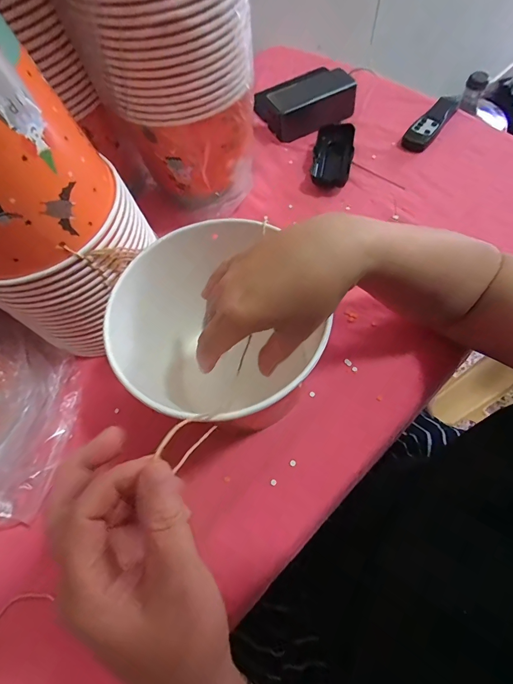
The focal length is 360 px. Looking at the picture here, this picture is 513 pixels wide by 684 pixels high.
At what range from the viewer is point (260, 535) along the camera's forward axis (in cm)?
31.5

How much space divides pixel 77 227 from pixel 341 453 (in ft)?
0.975

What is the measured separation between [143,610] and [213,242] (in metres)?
0.239

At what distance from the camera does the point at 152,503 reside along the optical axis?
0.171 m

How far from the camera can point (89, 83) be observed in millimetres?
364

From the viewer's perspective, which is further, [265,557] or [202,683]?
[265,557]

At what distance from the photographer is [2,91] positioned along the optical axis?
8.24 inches

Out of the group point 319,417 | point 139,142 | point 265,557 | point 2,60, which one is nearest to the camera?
point 2,60

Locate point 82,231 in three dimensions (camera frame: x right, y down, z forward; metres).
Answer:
(-0.135, -0.086, 0.279)

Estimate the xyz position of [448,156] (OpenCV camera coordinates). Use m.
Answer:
(0.269, -0.260, 0.477)

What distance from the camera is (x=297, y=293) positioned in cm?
20.6

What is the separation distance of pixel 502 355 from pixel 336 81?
45.2 centimetres

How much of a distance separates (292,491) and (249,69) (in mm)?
411

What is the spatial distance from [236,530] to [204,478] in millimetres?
53

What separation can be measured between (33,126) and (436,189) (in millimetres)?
451

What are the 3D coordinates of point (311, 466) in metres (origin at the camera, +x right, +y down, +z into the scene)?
(0.052, 0.116, 0.337)

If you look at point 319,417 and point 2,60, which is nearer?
point 2,60

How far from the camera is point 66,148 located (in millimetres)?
256

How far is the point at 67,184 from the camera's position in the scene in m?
0.257

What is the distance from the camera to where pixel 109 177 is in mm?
308

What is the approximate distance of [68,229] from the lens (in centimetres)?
27.1

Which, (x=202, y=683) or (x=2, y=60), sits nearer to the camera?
(x=202, y=683)

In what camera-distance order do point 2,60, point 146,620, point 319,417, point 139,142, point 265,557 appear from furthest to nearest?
point 139,142 → point 319,417 → point 265,557 → point 2,60 → point 146,620
